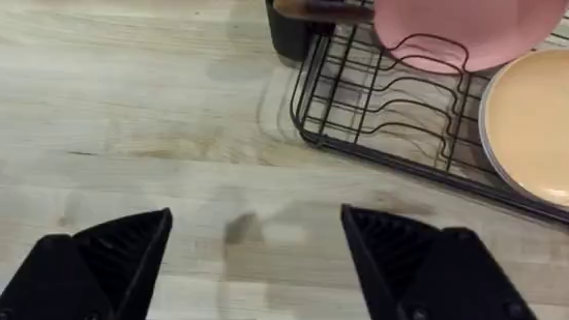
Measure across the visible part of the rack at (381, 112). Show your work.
Real size: about 14.7 cm
Edge pixels: (428, 178), (468, 55)
Size in the image = sqrt((468 - 428)^2 + (178 - 55)^2) = 129 px
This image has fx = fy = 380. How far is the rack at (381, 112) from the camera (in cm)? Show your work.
Depth = focal length * real size / size in the image = 380 * 14.7 / 129 = 43.3 cm
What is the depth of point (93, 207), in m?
0.454
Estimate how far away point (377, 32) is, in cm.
44.2
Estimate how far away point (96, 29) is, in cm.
48.9
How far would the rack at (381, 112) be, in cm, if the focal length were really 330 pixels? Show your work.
Depth = focal length * real size / size in the image = 330 * 14.7 / 129 = 37.6 cm
